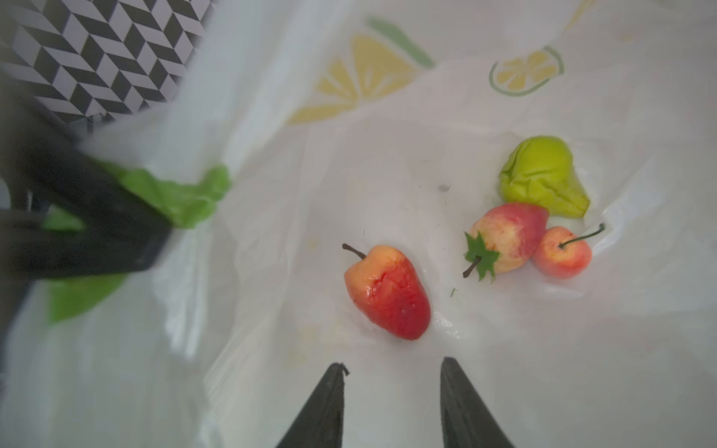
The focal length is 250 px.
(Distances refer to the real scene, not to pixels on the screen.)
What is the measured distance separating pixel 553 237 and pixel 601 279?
58mm

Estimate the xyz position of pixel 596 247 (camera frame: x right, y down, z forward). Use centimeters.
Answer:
(21.1, 1.9, 23.4)

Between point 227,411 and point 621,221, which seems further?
point 621,221

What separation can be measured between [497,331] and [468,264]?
0.056 m

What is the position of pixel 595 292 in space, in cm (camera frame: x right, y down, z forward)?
(19.3, 5.4, 21.5)

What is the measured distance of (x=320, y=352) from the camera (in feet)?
0.661

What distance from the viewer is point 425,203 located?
10.48 inches

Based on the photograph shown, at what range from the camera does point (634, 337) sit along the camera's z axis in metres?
0.196

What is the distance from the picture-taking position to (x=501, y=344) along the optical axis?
0.650 feet

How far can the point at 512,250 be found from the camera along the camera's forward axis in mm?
204

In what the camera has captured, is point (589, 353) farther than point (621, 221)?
No

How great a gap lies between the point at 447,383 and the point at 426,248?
0.167 meters

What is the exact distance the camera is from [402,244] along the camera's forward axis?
0.804ft

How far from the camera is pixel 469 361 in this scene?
0.635 ft

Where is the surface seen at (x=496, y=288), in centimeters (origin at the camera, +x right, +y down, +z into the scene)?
(11.1, 5.2, 22.1)

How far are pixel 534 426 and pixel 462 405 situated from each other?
6.17 inches

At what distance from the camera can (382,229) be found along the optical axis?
253 mm

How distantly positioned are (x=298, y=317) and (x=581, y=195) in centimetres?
28.8

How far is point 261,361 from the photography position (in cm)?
19.9

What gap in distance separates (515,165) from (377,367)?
0.681 feet
